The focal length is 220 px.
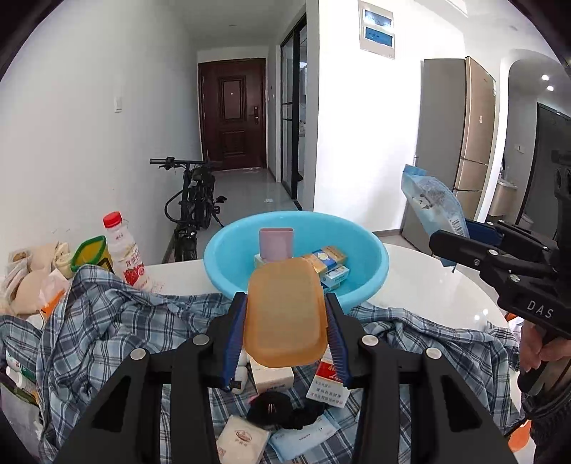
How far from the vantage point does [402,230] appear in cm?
194.9

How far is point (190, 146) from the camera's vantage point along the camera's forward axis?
274.5cm

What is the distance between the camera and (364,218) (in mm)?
1860

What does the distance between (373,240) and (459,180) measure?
1.445 m

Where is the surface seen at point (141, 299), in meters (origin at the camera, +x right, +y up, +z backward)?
(-0.260, -0.105, -0.325)

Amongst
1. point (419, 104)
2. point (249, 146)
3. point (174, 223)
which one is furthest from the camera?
point (249, 146)

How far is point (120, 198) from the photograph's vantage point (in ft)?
3.139

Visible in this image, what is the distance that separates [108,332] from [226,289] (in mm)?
232

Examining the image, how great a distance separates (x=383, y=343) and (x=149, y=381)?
90mm

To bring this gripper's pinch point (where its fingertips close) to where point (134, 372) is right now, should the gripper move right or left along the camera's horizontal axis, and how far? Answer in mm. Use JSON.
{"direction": "left", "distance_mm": 53}

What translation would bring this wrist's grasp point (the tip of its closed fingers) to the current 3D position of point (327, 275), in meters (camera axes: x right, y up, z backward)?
(0.080, -0.028, -0.275)

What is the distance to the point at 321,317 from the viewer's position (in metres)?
0.103

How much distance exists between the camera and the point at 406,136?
4.828 feet

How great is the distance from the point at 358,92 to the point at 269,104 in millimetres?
2457

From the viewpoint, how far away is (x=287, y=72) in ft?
7.019

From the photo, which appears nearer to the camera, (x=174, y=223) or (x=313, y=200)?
(x=313, y=200)

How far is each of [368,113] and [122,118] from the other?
65.21 inches

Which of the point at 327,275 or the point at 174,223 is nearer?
the point at 327,275

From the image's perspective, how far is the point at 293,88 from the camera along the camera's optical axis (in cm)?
197.9

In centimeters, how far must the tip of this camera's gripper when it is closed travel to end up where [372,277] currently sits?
18.8

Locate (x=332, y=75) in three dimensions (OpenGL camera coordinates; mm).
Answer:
(320, 1130, -1147)

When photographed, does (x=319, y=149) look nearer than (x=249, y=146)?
Yes

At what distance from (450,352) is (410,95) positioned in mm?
1850

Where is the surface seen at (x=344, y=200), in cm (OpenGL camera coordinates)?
(48.6, 33.3, -172.3)

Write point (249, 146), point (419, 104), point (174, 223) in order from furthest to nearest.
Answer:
1. point (249, 146)
2. point (174, 223)
3. point (419, 104)

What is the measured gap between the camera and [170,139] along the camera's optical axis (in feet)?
6.048

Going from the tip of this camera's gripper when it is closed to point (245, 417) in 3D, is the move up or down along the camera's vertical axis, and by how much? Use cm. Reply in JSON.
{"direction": "down", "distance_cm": 20.2}
